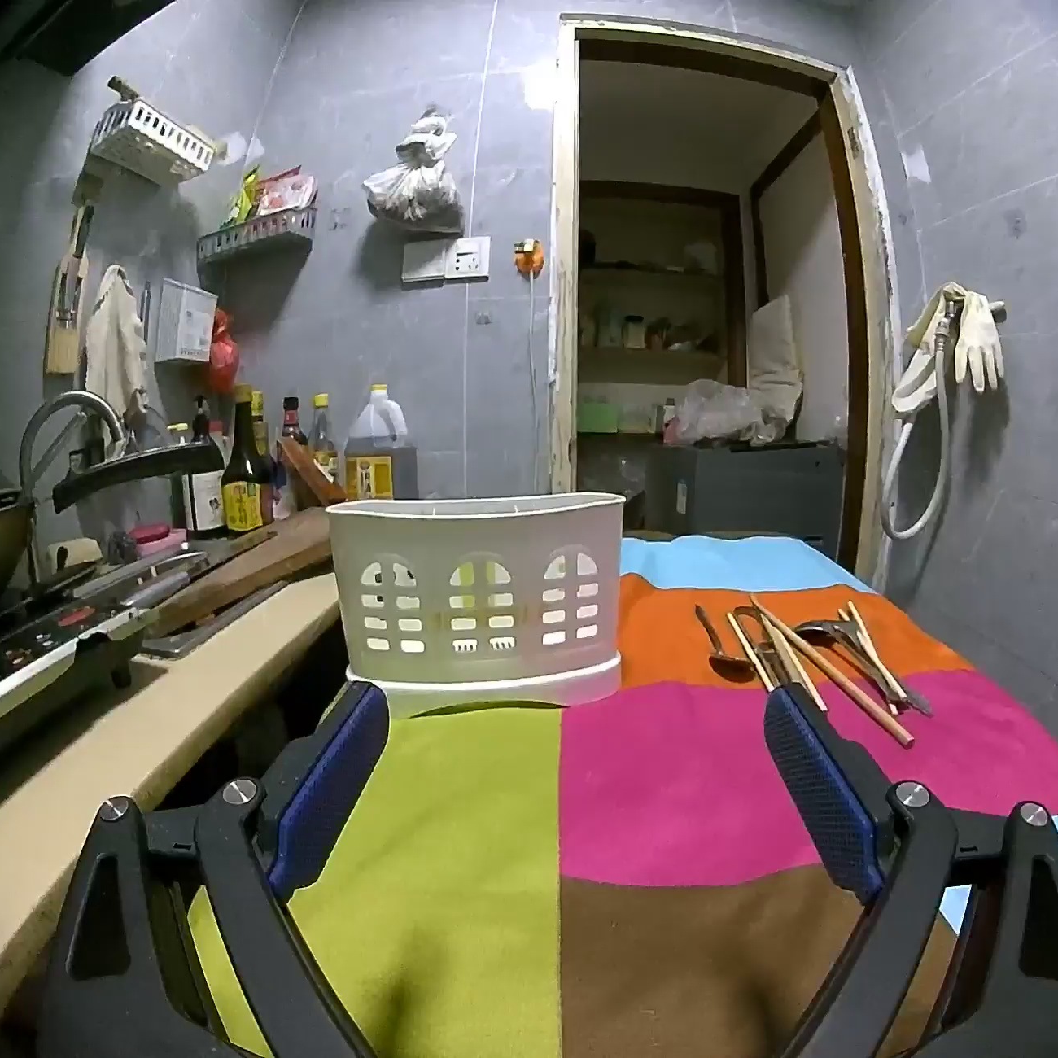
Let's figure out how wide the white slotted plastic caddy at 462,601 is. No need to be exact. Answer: 175 millimetres
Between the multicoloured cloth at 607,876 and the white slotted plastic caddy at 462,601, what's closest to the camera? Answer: The multicoloured cloth
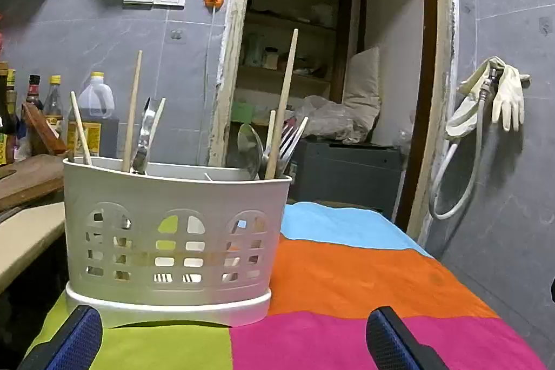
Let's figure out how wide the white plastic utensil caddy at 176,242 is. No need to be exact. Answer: 172 millimetres
